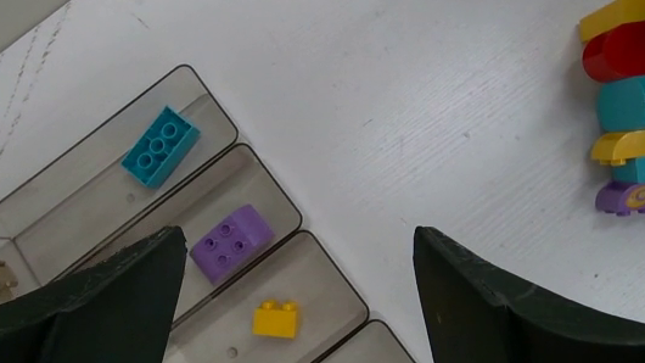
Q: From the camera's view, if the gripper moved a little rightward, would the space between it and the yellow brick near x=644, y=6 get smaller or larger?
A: Smaller
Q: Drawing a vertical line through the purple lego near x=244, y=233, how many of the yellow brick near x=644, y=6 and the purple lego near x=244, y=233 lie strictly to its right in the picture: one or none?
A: One
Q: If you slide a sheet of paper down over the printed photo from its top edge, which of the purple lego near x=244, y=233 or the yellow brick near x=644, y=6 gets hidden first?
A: The yellow brick
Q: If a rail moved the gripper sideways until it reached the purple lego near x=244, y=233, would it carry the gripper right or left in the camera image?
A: Left
